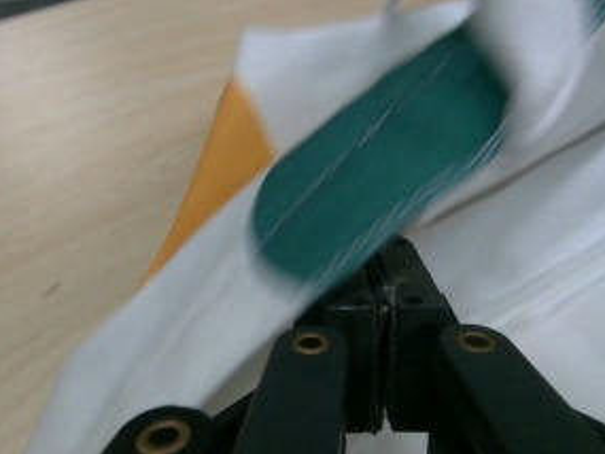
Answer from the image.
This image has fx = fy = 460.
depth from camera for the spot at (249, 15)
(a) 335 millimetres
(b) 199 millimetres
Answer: a
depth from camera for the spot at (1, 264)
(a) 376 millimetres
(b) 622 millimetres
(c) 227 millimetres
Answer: c
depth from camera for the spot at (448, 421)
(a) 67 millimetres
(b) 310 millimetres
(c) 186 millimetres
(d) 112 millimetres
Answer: a
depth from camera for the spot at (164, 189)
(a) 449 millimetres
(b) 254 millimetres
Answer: b
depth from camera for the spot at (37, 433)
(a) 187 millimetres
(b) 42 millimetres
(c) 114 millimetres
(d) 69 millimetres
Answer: a
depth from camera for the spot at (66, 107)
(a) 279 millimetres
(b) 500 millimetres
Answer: a
